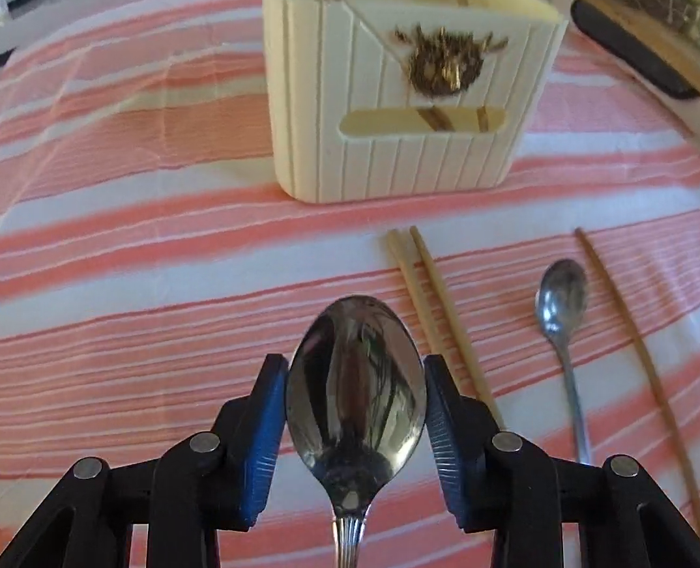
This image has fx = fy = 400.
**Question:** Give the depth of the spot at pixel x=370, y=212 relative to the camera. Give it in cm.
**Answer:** Around 23.1 centimeters.

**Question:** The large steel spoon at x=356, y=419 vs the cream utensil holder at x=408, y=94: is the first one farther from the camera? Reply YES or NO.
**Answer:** NO.

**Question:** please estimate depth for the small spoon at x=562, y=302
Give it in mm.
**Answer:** Around 189 millimeters.

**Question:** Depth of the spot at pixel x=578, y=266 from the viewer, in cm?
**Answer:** Around 19.1 centimeters.

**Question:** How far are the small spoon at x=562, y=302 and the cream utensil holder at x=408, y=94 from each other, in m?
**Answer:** Around 0.131 meters.

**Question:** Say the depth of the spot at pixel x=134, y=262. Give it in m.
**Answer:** Around 0.201 meters.

